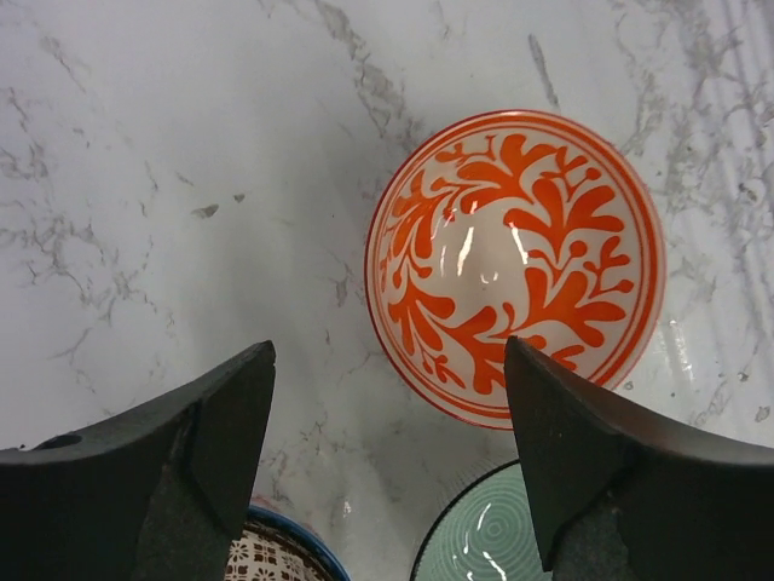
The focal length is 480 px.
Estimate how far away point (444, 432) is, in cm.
22.9
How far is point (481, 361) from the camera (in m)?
0.204
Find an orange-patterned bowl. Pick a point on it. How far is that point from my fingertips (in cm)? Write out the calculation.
Where the fingertips would meet: at (388, 351), depth: about 14.9 cm
Orange-patterned bowl: at (514, 226), depth: about 21.2 cm
Forward = object depth - fingertip depth = 21.2 - 14.9 = 6.3 cm
Right of the fingertips: about 5.6 cm
Down from the fingertips: about -4.8 cm
Straight-line distance = sqrt(forward^2 + right^2 + down^2) = sqrt(6.3^2 + 5.6^2 + (-4.8)^2) = 9.7 cm
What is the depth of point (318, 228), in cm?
21.4
